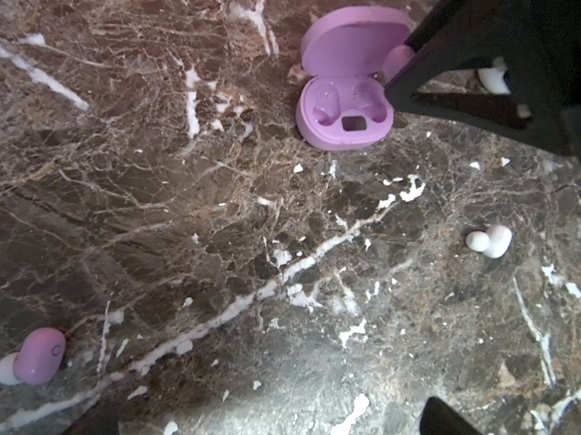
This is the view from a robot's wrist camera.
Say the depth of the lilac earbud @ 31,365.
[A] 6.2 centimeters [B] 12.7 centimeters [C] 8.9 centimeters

B

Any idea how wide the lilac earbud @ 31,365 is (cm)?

1.7 centimeters

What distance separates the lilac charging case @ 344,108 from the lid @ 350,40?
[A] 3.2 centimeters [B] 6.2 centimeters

A

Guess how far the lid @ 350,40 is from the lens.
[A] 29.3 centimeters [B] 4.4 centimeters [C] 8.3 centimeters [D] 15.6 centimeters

D

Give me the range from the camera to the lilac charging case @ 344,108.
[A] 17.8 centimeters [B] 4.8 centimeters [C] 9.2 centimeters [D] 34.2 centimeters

A

